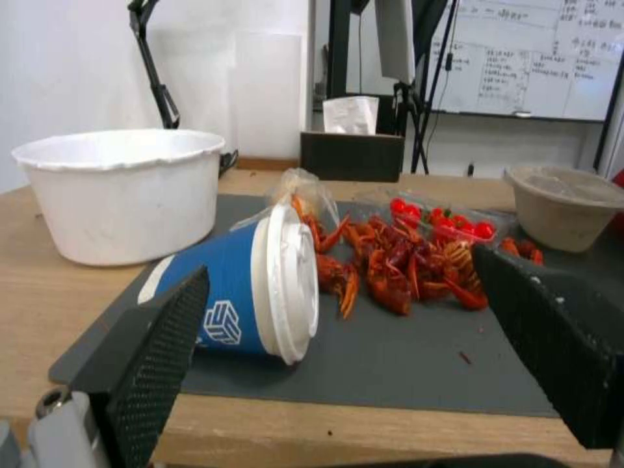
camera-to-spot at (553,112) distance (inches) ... 95.3
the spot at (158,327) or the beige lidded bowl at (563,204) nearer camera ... spot at (158,327)
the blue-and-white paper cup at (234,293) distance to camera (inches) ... 8.2
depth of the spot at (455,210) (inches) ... 22.0
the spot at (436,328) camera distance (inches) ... 11.1
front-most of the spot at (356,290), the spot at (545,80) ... spot at (356,290)
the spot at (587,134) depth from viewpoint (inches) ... 105.1
